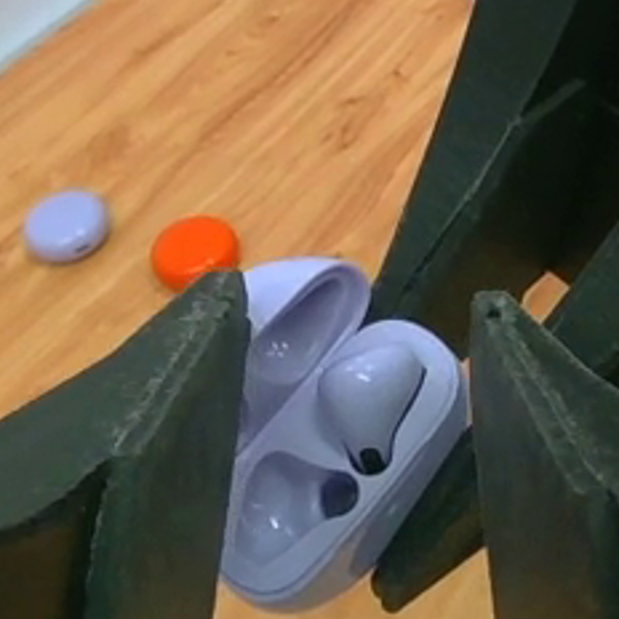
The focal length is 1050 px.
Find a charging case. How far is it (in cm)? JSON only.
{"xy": [313, 524], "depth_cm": 15.2}
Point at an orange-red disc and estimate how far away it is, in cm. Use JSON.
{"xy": [198, 244], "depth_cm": 57.7}
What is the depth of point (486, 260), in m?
0.191
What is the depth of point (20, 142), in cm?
70.3
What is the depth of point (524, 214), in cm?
19.3
